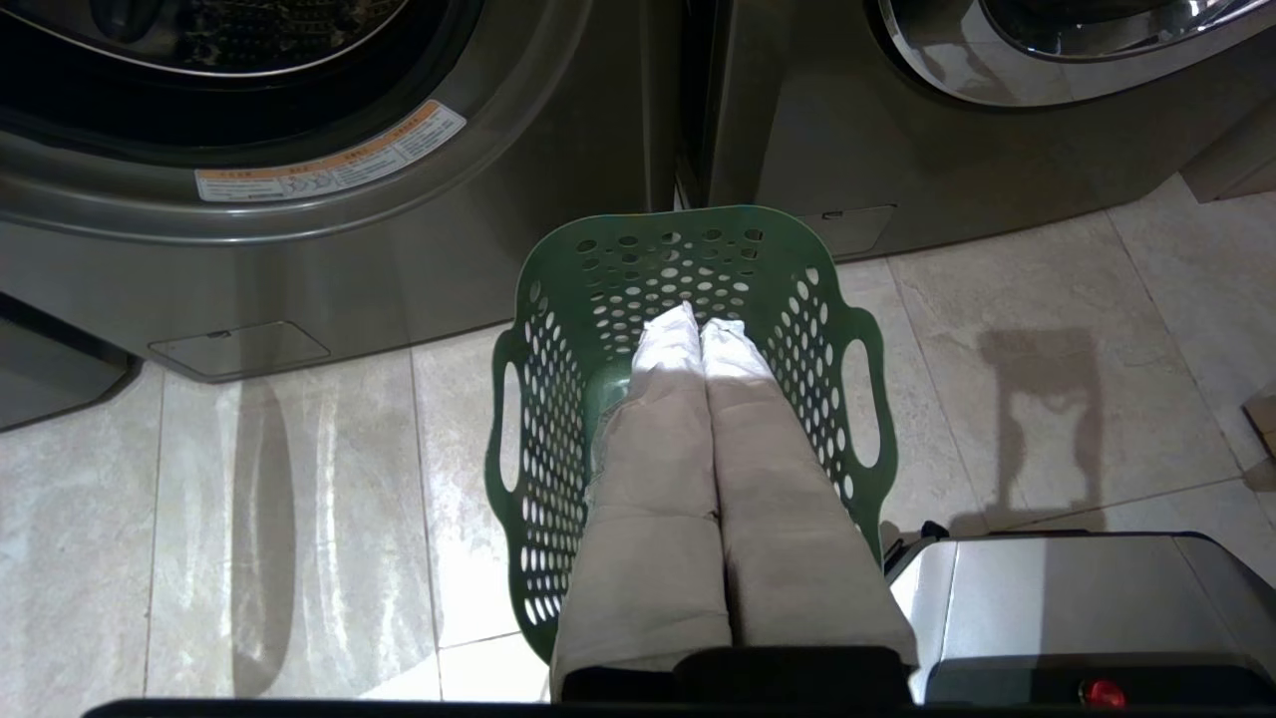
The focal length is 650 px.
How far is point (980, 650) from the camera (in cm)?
49.7
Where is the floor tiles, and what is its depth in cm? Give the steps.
Pixel: (250, 519)
Edges: (156, 540), (421, 519)
Apparent size = √((421 - 156)² + (540 - 519)²) = 266 px
Actual size ≈ 32.2 cm
Depth = focal length · actual size / apparent size = 650 · 32.2 / 266 = 78.7 cm
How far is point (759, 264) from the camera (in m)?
0.63
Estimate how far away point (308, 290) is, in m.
0.67
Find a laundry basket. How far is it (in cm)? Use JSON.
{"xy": [558, 398], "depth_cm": 67.6}
